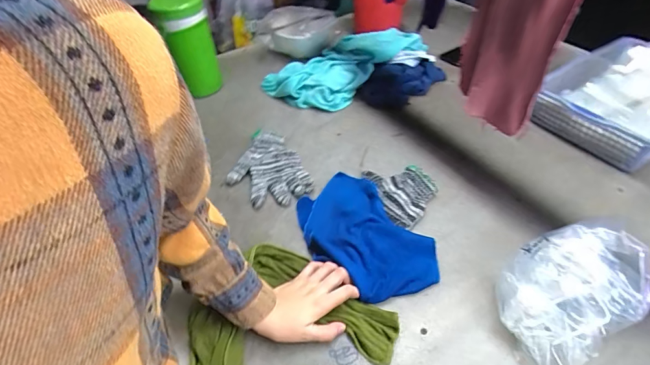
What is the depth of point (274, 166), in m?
0.74
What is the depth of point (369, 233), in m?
0.61
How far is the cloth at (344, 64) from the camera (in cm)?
96.6
